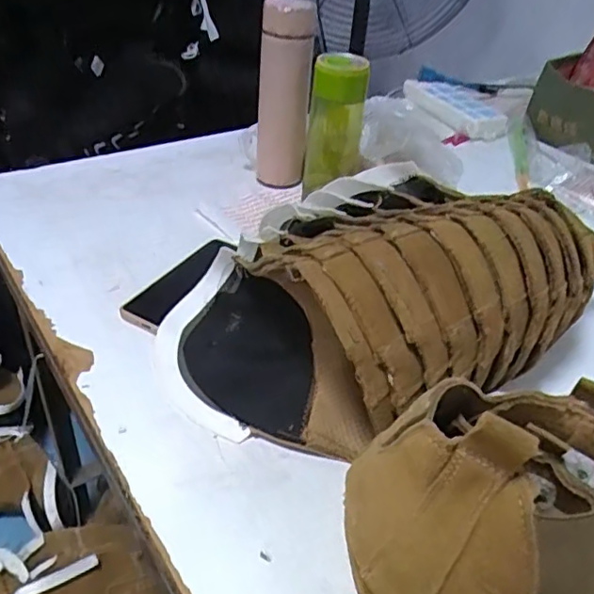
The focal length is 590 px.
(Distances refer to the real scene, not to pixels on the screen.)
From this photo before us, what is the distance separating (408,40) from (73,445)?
122.3 cm

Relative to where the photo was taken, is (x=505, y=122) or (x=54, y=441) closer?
(x=505, y=122)

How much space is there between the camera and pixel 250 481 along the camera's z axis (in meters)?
0.45

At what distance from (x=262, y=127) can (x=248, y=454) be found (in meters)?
0.50

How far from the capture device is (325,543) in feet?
1.31

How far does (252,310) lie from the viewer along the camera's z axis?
54.7 cm

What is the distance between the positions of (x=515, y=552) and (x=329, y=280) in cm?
20.8

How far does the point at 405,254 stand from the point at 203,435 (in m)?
0.21

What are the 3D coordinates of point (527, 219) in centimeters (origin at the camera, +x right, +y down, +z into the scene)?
(18.2, -6.1, 47.2)

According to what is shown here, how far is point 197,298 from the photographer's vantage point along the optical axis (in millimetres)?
574

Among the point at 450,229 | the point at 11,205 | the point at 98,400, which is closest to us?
the point at 450,229

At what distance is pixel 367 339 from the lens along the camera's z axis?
0.40 meters

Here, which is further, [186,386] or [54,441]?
[54,441]

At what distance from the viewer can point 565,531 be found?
24.5 centimetres

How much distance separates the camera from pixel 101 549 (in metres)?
1.07

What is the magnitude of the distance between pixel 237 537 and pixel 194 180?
58.0 cm

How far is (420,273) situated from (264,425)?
6.95 inches

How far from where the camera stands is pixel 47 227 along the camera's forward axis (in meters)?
0.82

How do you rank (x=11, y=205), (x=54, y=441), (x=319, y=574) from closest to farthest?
(x=319, y=574) → (x=11, y=205) → (x=54, y=441)

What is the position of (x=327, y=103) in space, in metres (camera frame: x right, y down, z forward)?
(0.037, -0.239, 0.734)

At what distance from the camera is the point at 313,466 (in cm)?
45.6

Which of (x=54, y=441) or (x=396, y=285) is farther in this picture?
(x=54, y=441)

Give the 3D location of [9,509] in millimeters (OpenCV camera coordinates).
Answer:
(-613, 455, 1247)
